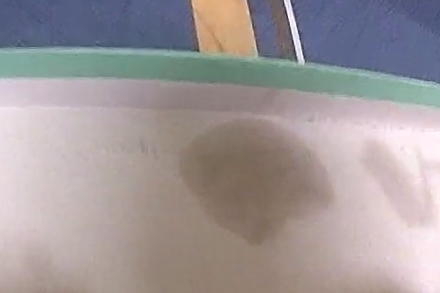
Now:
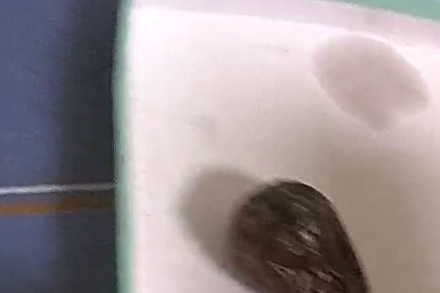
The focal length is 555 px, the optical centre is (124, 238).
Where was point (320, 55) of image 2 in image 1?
[193, 152]
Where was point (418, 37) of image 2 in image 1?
[326, 115]
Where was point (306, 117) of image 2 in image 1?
[165, 238]
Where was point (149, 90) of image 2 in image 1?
out of view
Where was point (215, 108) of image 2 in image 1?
[50, 237]
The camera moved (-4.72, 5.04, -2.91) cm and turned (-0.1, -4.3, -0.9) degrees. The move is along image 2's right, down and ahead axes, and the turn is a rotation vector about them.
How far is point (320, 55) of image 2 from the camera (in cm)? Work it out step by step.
In image 1: (193, 152)
Lens distortion: too large to triangulate
Depth by eye ≈ 22.9 cm
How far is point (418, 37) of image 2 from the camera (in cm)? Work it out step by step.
In image 1: (326, 115)
Lens distortion: too large to triangulate
Depth by eye ≈ 23.5 cm
